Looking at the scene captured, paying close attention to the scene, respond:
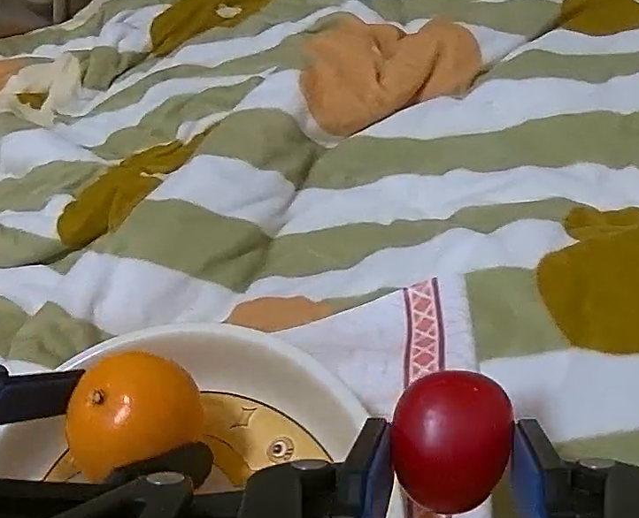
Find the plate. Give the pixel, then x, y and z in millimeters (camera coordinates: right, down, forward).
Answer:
(296,371), at (-9, 44, 260)

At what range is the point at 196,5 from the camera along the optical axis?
3.521 feet

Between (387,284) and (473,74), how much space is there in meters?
0.35

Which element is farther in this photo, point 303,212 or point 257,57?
point 257,57

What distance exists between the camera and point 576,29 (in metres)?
0.77

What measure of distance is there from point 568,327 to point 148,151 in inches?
22.81

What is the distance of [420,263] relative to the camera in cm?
52.3

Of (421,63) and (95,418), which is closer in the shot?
(95,418)

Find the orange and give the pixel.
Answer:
(133,415)

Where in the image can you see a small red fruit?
(451, 451)

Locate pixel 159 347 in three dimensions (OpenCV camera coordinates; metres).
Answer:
(-0.073, 0.039, 0.290)

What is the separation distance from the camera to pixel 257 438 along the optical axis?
0.27m

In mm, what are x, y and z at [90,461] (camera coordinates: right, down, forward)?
(-90, 75, 235)

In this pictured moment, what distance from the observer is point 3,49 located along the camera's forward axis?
119.7 cm

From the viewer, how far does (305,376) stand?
0.842 feet

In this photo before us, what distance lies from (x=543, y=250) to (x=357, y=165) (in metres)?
0.28

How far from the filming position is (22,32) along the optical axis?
1.29 m

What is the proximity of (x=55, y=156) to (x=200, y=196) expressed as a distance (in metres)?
0.31

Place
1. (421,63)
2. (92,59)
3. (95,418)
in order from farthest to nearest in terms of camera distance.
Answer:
(92,59), (421,63), (95,418)

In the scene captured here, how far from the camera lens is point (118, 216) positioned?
0.71 meters
